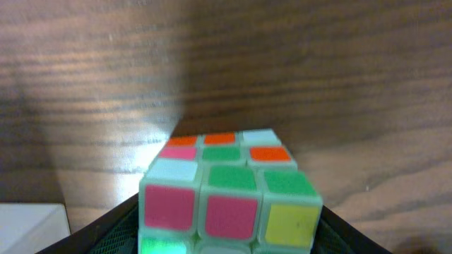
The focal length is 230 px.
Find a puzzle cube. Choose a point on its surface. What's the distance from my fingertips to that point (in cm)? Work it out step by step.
Where the fingertips would meet: at (223, 210), depth ≈ 9.5 cm
Puzzle cube: at (170, 183), depth ≈ 7.4 cm
Forward = object depth − fingertip depth = 7.4 − 9.5 = -2.1 cm
Right of the fingertips ≈ -1.7 cm
Down from the fingertips ≈ -1.6 cm
Straight-line distance = √(forward² + right² + down²) = √((-2.1)² + (-1.7)² + (-1.6)²) = 3.1 cm
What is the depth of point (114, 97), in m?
0.12
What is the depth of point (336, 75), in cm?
11.2
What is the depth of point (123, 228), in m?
0.07
